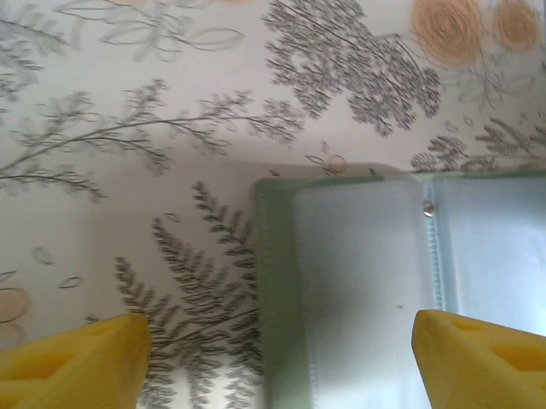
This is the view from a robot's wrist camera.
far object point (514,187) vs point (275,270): point (514,187)
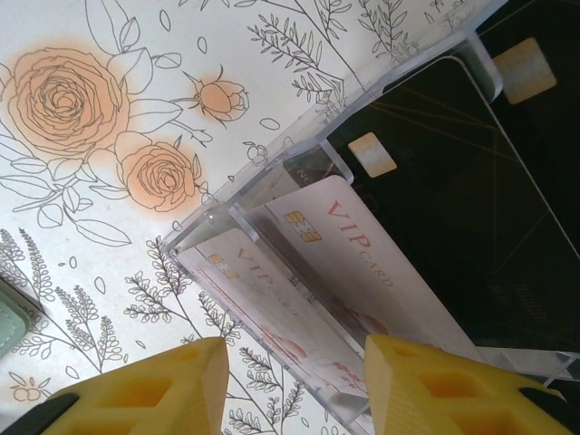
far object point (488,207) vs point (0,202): point (0,202)
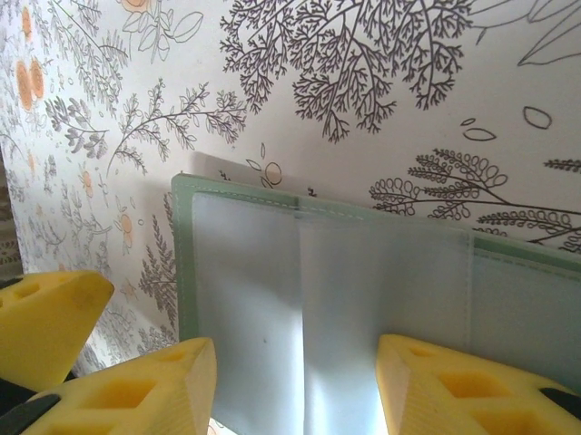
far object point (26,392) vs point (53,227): point (53,227)
